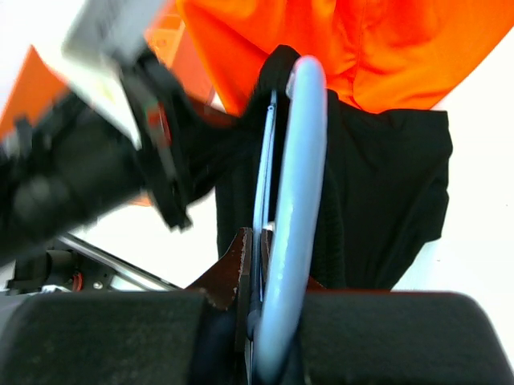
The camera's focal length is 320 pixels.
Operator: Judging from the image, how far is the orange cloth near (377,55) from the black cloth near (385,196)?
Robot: They're about 0.195 metres apart.
